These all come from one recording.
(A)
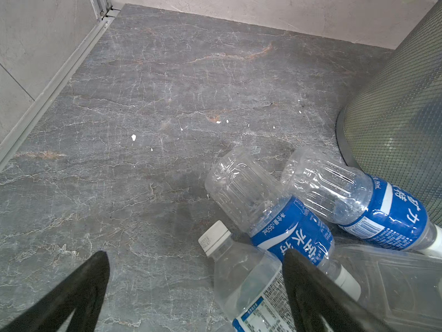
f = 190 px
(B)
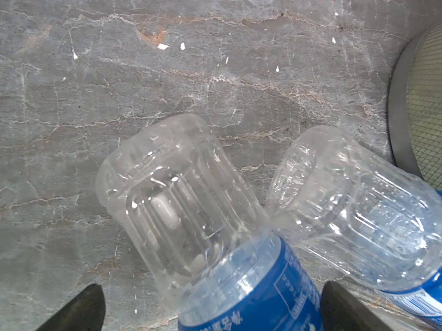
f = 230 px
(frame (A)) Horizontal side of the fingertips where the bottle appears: right
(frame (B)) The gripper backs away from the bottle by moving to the left.
